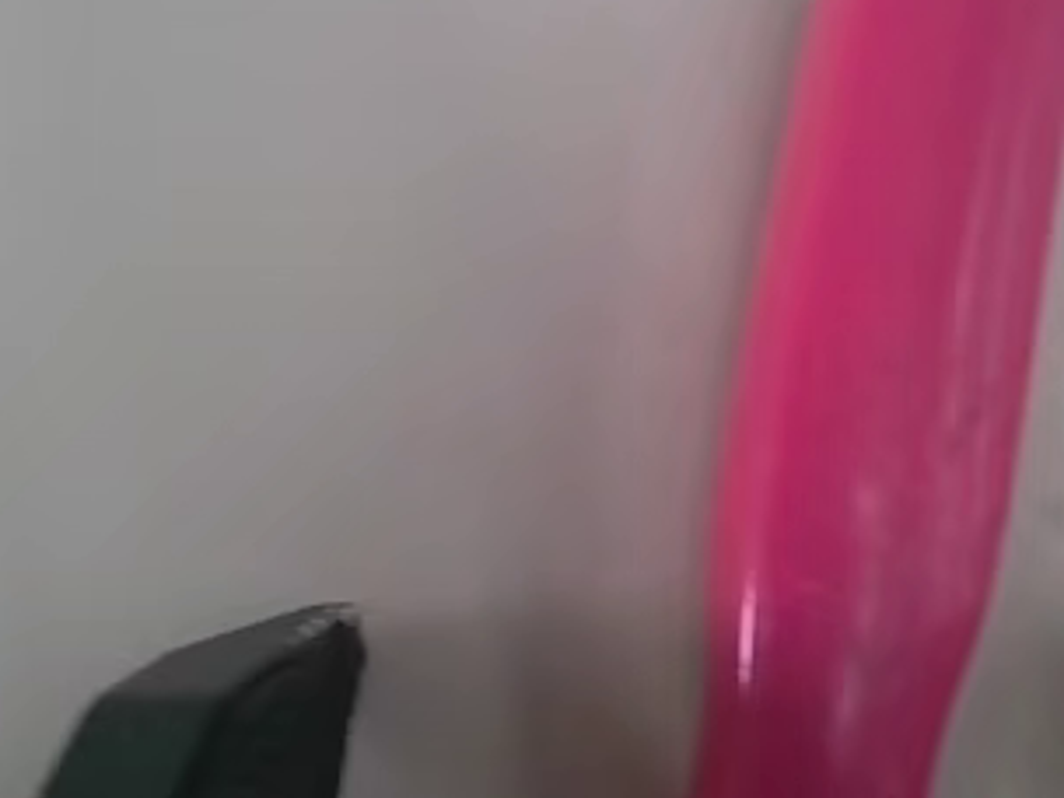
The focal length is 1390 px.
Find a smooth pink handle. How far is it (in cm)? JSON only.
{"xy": [894, 313], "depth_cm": 9.3}
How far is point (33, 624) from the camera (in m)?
0.100
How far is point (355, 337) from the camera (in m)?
0.107
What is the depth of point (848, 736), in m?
0.088
